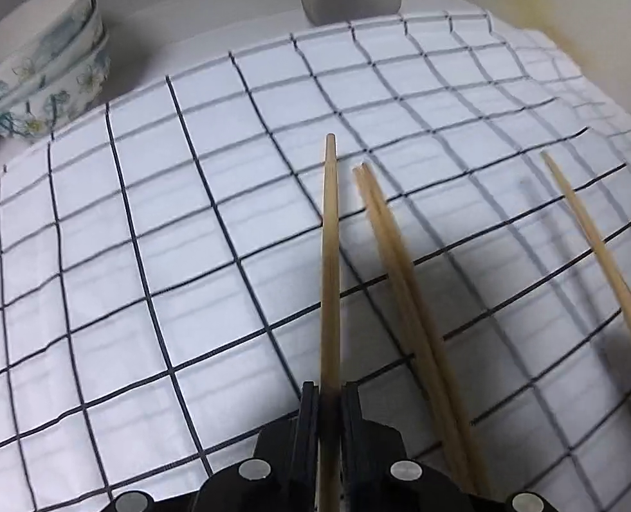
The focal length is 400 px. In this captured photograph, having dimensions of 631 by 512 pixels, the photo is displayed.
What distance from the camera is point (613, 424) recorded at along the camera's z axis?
5.43 inches

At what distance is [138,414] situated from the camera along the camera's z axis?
14.8 cm

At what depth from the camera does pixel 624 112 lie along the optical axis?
11.08 inches

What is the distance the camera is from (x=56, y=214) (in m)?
0.205

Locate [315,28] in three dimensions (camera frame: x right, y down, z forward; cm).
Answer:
(-0.1, -17.8, 27.1)

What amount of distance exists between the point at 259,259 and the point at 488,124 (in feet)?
0.598

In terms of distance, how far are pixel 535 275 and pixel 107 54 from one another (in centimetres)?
32.1

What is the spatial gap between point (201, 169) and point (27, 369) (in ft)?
0.488

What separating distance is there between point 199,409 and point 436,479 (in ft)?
0.366

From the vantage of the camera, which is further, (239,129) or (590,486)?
(239,129)

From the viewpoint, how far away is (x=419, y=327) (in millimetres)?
166

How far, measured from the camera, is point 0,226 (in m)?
0.199

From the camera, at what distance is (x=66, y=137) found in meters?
0.225

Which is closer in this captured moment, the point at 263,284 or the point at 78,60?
the point at 263,284

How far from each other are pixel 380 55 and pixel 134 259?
0.742ft

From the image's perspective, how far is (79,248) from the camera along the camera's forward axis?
0.194 m

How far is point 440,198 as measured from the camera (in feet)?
0.687

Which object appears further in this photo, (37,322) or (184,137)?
(184,137)

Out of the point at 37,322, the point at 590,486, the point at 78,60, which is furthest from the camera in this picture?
the point at 78,60

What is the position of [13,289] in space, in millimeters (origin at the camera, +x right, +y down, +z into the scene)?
(-177, 15, 181)

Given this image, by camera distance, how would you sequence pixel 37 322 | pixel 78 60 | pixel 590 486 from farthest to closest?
pixel 78 60 > pixel 37 322 > pixel 590 486

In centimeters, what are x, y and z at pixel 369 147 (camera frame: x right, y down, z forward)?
(3.2, -6.6, 23.1)

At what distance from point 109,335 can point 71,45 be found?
0.624 ft
